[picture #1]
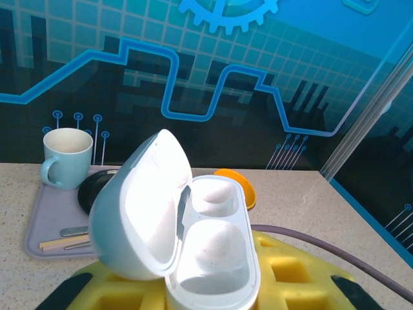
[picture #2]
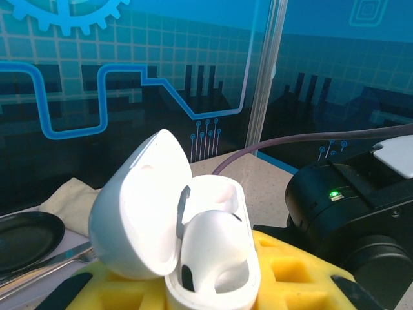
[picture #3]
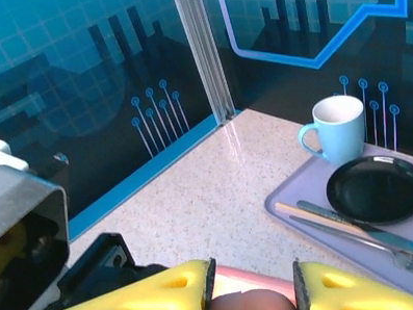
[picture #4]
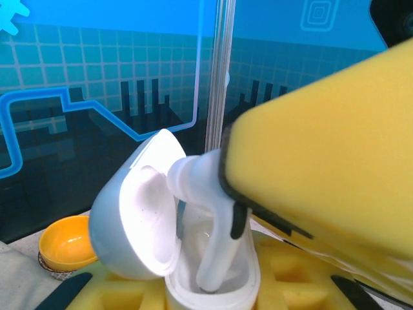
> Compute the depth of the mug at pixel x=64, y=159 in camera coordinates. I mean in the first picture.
approximately 44.4 cm
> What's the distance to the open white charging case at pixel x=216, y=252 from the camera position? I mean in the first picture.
approximately 6.8 cm
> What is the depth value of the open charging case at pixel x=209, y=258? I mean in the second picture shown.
approximately 5.4 cm
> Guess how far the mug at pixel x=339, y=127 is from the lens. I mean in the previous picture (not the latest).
approximately 62.8 cm
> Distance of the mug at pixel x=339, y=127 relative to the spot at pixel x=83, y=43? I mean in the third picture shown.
approximately 47.5 cm
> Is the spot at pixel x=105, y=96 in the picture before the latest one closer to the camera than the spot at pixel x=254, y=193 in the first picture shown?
no
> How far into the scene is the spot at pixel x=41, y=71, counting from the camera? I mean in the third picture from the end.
approximately 46.3 cm
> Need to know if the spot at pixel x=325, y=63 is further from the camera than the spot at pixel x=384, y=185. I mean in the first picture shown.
no
